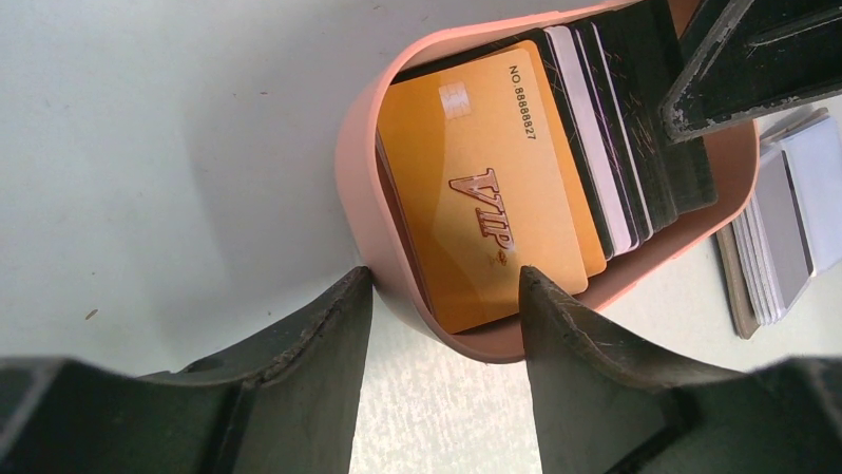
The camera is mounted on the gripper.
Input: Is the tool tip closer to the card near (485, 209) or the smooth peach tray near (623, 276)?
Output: The card
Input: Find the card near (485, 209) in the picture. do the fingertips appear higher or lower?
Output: Lower
